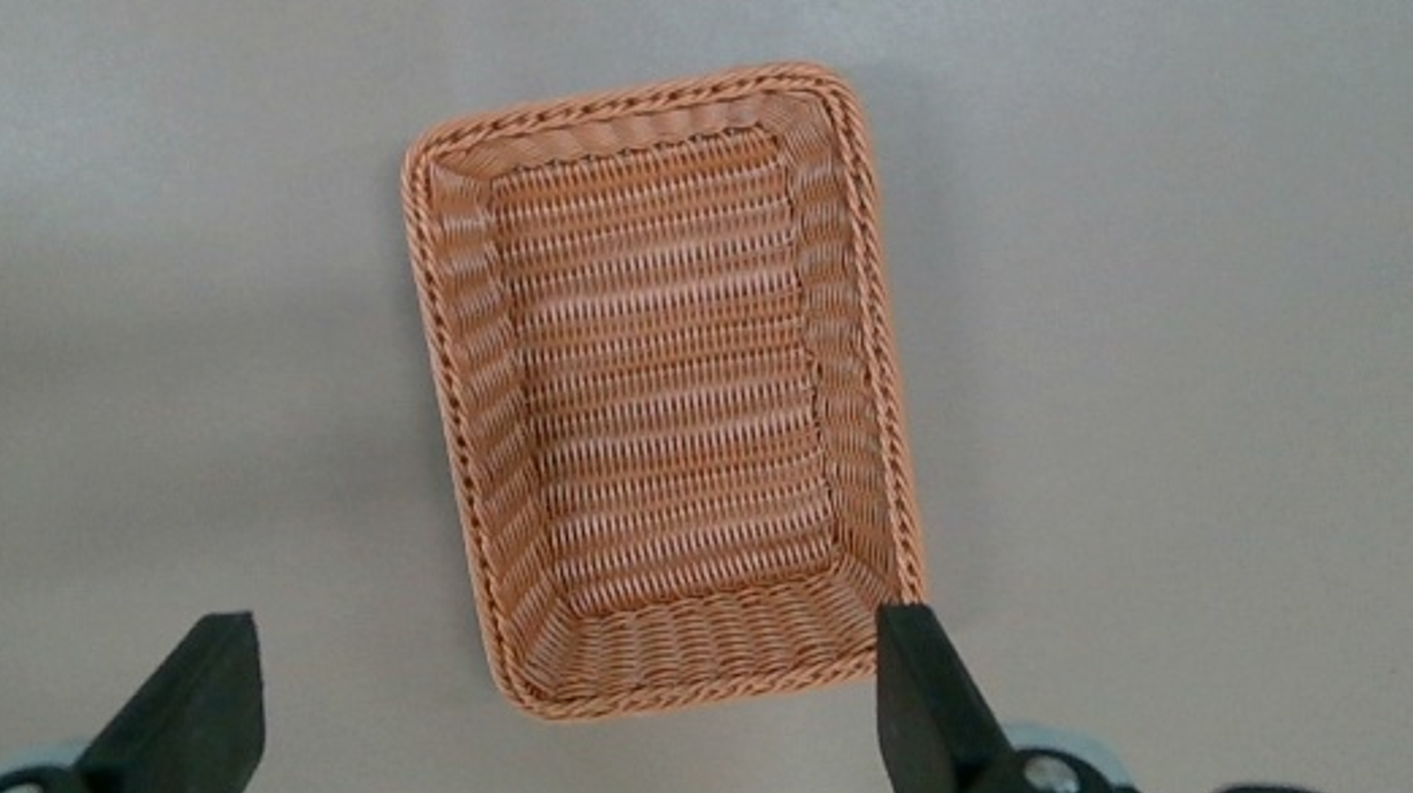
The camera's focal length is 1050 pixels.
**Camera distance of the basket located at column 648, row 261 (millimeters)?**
roughly 604 mm

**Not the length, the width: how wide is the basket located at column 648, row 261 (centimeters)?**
roughly 24 cm

